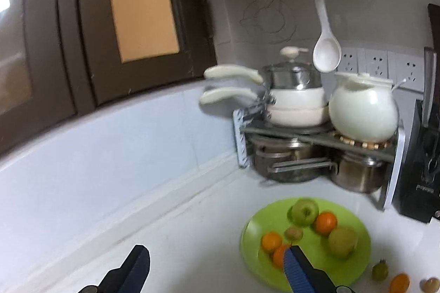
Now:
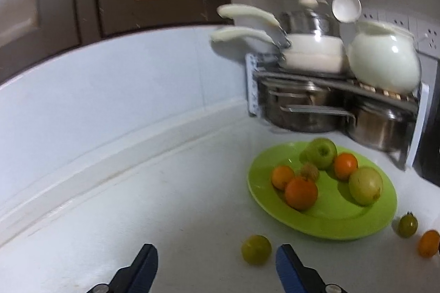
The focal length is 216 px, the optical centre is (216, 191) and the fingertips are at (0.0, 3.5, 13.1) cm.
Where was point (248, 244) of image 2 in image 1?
out of view
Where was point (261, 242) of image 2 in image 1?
out of view
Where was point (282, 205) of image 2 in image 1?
[271, 269]
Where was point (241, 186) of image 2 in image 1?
[235, 247]
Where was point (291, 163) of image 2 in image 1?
[278, 228]
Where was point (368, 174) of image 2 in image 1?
[344, 234]
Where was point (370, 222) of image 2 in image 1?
[345, 274]
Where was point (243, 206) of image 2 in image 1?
[238, 268]
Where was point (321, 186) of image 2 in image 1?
[305, 242]
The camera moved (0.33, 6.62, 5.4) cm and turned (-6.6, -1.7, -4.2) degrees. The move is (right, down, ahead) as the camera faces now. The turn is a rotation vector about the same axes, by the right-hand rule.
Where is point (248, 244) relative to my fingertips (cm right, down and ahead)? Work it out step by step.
In image 1: out of view, so can't triangulate
Depth by eye: about 19.7 cm
Right of the camera = (x - centre x) * depth / focal length = (248 - 216) * 19.7 / 216 = 2.9 cm
Down from the camera = (y - centre y) * depth / focal length = (244 - 191) * 19.7 / 216 = 4.8 cm
Offset = (right, down, depth) - fingertips = (2.9, 4.8, 19.7) - (0.0, 3.5, 13.1) = (2.9, 1.3, 6.6) cm
If I closed now, would that point be between the fingertips? no
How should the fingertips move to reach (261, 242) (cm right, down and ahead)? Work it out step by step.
In image 1: out of view, so can't triangulate
Depth by eye: about 19.5 cm
Right of the camera = (x - centre x) * depth / focal length = (261 - 216) * 19.5 / 216 = 4.1 cm
Down from the camera = (y - centre y) * depth / focal length = (242 - 191) * 19.5 / 216 = 4.6 cm
Offset = (right, down, depth) - fingertips = (4.1, 4.6, 19.5) - (0.0, 3.5, 13.1) = (4.1, 1.1, 6.4) cm
If I closed now, would that point be between the fingertips? no
